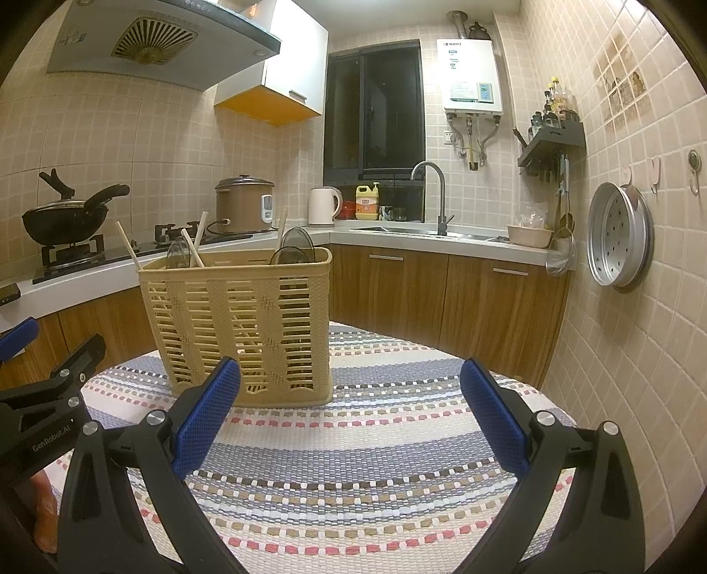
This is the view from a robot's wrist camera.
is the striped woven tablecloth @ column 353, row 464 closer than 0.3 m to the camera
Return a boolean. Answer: true
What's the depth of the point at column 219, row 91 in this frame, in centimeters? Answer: 100.8 cm
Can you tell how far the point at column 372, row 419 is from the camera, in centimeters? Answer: 24.2 cm
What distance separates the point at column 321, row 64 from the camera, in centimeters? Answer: 123.4 cm
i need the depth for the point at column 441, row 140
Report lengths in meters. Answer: 1.380 m
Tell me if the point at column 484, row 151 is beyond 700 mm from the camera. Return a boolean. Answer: true
